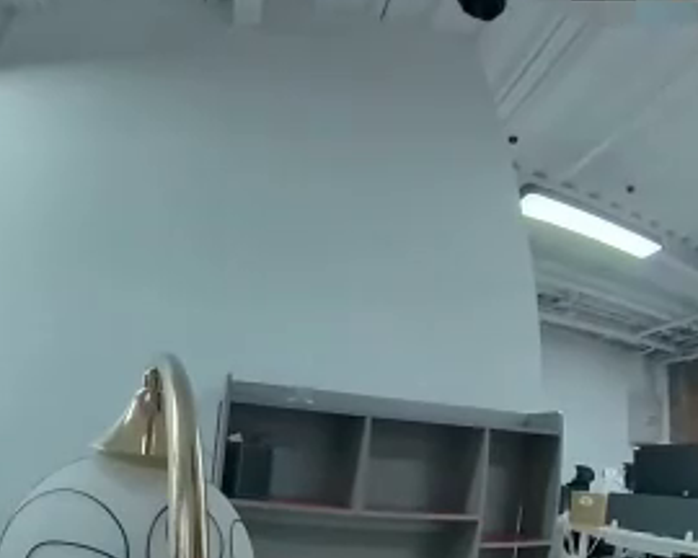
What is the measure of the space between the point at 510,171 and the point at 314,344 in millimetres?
995

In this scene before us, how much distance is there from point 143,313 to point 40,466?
480 mm

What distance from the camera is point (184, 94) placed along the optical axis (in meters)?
1.21

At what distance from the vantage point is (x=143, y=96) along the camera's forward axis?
1163 mm

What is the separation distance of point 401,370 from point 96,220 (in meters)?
0.93

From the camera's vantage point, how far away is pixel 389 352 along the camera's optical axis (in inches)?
42.08

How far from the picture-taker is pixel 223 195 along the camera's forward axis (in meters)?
1.09

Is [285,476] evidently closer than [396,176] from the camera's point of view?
Yes

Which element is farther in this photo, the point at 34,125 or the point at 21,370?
the point at 34,125

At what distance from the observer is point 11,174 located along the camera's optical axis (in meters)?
0.92

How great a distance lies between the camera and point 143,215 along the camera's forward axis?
39.22 inches

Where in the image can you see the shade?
(71, 538)

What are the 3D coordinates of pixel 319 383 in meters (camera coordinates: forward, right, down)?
(0.973, -0.065, 0.257)

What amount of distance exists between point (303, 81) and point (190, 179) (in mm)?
568

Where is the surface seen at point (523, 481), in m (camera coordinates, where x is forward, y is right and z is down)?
(1.050, 0.522, 0.520)

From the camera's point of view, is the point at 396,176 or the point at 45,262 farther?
the point at 396,176

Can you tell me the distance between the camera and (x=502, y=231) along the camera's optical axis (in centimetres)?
137.4

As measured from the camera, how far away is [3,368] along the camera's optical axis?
708 mm

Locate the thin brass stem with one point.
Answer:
[179,484]
